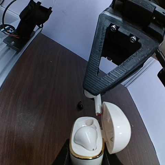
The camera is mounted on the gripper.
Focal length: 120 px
Camera distance of the black earbud near <79, 107>?
=> 34 centimetres
From where this photo was taken, how far away is pixel <99, 13>?
=> 53 centimetres
Can you tell how far the open white charging case near <86, 152> is from the camera?
=> 7 centimetres
How far are the black earbud near <79, 107> and the open white charging case near <86, 152> from each other?
=> 27 centimetres
Quick check: how far is pixel <72, 37> from pixel <36, 34>?
=> 20 centimetres
which one closer to camera, pixel <39, 7> or pixel <36, 34>?
=> Pixel <39, 7>
Is pixel <72, 37> or is pixel <137, 104> the farther one from the camera?
=> Pixel <137, 104>
